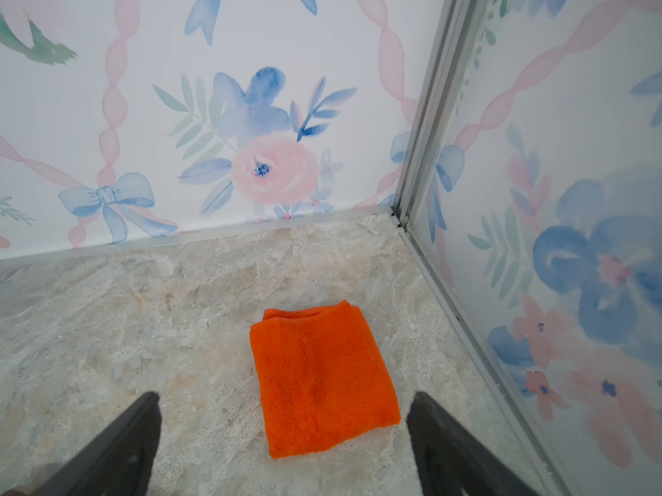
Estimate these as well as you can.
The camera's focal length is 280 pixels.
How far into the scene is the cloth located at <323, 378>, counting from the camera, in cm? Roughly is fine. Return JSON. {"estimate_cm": 31}
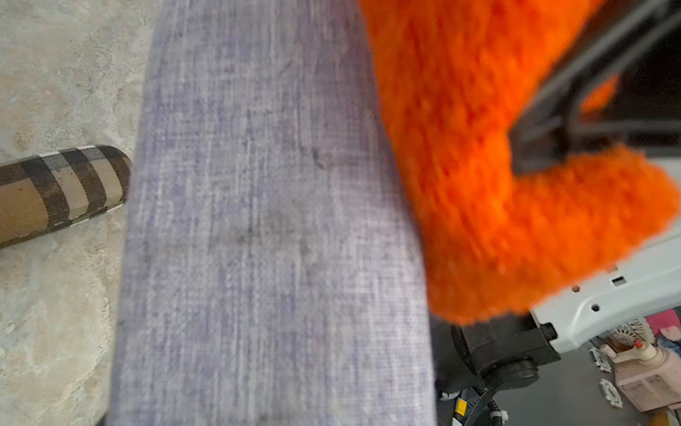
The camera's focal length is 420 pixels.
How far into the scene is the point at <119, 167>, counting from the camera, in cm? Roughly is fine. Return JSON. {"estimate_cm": 35}
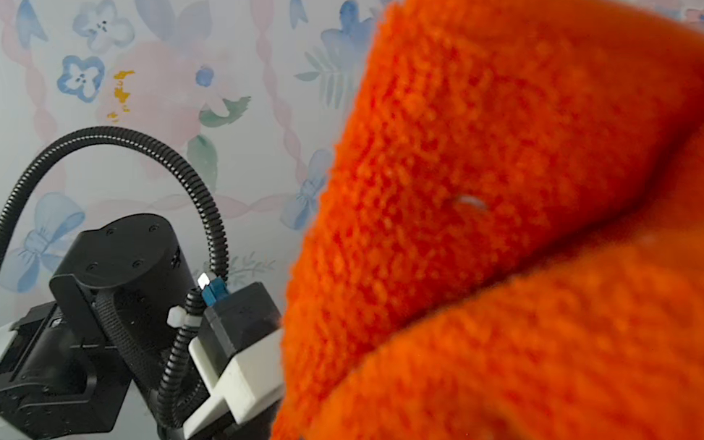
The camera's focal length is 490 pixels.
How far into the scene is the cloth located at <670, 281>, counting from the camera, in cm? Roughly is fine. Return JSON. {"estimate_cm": 5}
